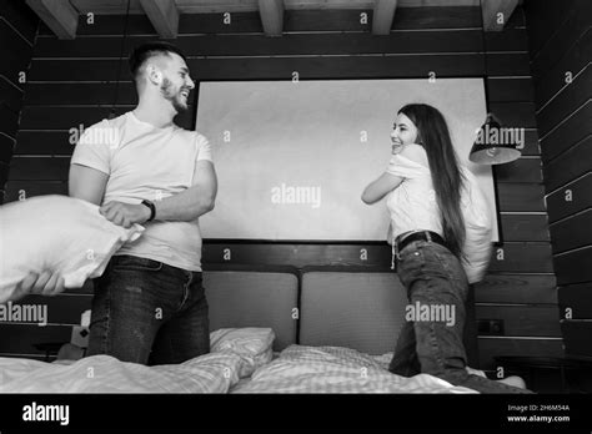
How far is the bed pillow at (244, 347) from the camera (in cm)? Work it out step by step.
Edge pixels: (210, 351), (273, 351)
True size: about 21.6 cm
Apparent size = 273 - 210 = 63 px
Focal length: about 430 px
Distance from the camera = focal length * true size / apparent size = 430 * 21.6 / 63 = 147.4 cm
